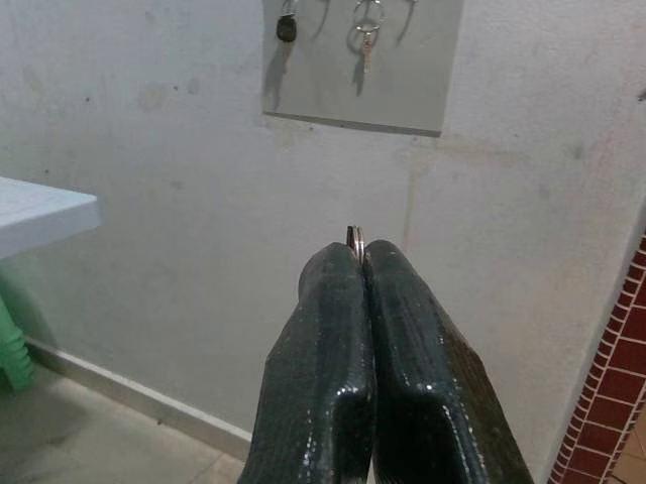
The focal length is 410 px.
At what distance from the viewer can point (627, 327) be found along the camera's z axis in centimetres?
54.1

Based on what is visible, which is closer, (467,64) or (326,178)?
(467,64)

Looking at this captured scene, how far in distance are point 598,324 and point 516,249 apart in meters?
0.16

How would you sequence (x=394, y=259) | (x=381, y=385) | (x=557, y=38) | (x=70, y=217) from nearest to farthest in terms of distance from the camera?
(x=381, y=385), (x=394, y=259), (x=557, y=38), (x=70, y=217)

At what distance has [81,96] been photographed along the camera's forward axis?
851 mm

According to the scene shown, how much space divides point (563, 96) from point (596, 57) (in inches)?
1.99

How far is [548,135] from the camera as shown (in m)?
0.53

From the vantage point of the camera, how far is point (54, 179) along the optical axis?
952 millimetres

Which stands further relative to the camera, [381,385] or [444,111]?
[444,111]

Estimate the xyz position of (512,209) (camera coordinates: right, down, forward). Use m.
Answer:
(0.268, -0.041, 0.576)

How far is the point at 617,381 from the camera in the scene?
0.57 metres

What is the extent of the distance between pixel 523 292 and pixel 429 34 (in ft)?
1.29

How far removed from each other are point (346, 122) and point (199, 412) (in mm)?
797

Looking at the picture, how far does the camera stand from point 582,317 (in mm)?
587

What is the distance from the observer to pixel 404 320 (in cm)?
6.5

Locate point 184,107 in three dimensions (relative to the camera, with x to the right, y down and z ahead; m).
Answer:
(-0.259, -0.243, 0.752)

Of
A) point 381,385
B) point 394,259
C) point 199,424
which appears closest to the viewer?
point 381,385

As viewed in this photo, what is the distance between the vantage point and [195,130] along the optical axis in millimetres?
757

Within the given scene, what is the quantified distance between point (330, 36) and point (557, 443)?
2.410 feet

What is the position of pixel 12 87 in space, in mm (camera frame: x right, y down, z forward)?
(-704, -342, 915)

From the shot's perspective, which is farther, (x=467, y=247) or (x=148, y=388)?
(x=148, y=388)

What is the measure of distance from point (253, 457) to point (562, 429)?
0.77 meters

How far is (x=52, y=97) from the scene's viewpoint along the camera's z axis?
2.891 ft
